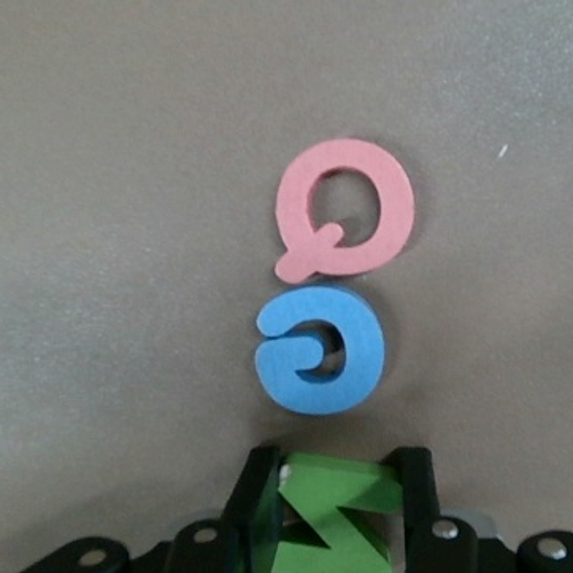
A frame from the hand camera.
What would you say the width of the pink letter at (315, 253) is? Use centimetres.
3.2cm
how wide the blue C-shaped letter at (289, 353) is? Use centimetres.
3.0cm
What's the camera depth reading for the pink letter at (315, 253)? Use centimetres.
14.4cm
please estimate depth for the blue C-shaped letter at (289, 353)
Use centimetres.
14.6cm
